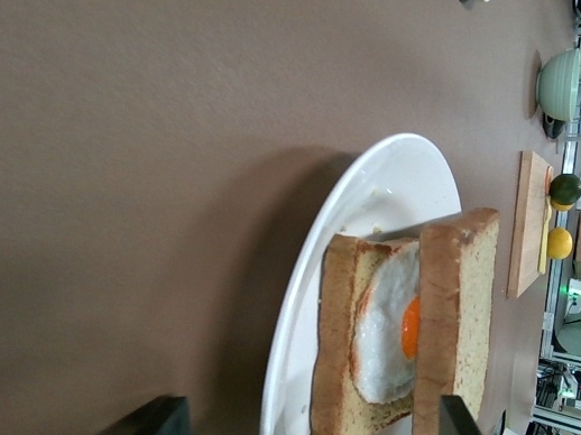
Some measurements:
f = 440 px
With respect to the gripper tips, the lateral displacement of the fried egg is 3.3cm to the right.
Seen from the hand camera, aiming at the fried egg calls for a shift up.
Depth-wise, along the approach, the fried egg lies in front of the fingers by 5.6cm.
